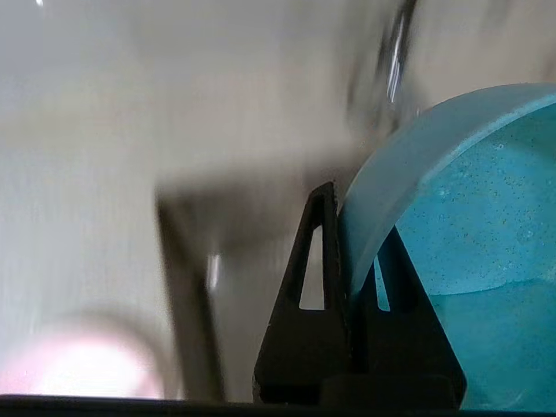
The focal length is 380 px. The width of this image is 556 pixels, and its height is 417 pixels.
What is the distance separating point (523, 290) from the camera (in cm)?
15.5

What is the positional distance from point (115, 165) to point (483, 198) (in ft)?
1.268

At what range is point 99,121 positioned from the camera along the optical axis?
451 millimetres

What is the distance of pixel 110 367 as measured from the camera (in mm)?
315

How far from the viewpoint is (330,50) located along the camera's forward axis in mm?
477

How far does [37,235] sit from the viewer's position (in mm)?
377

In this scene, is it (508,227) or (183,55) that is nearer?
(508,227)

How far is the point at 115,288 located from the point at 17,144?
21.7 cm

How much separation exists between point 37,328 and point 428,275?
321mm

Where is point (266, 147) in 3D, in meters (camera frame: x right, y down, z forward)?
(-0.013, -0.073, 0.460)

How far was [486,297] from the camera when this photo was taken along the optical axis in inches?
6.21

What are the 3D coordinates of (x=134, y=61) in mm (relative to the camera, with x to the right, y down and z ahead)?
(-160, -165, 435)

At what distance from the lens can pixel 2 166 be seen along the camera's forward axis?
1.377ft

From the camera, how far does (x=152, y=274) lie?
0.360 m

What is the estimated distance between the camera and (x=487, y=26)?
49.0 centimetres

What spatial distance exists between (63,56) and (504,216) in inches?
17.52

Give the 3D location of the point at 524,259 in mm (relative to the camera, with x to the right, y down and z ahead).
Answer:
(106, 22, 154)

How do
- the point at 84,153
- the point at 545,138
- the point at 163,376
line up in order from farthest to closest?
the point at 84,153
the point at 163,376
the point at 545,138

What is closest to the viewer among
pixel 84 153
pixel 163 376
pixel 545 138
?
pixel 545 138

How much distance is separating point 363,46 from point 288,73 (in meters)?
0.099

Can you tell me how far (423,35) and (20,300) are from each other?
0.530 meters

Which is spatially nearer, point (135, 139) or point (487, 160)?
point (487, 160)
